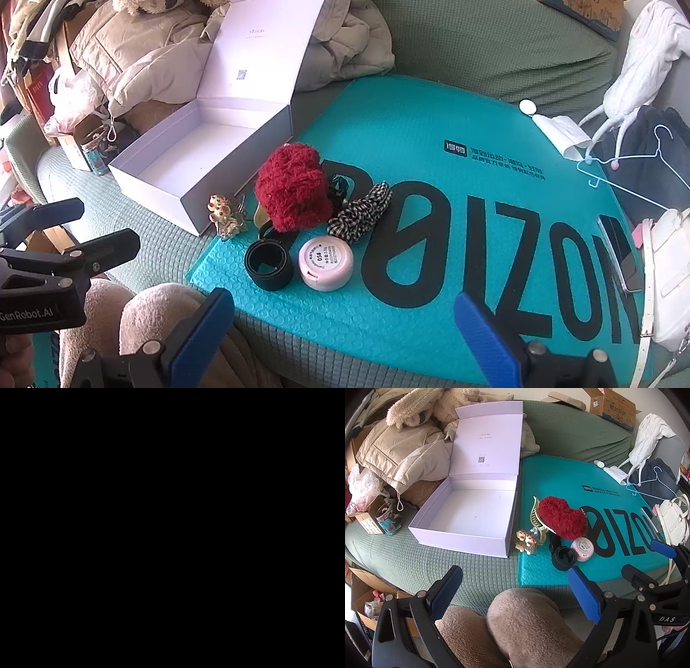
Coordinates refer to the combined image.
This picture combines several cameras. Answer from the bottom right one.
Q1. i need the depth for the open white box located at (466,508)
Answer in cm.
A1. About 33.6 cm.

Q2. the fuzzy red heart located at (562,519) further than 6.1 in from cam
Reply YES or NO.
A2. YES.

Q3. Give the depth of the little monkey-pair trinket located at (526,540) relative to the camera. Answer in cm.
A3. About 22.8 cm.

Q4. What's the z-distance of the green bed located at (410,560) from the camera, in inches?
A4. About 9.1 in.

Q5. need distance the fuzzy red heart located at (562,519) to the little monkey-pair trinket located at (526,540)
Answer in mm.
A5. About 72 mm.

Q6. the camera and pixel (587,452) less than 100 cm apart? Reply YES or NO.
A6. YES.

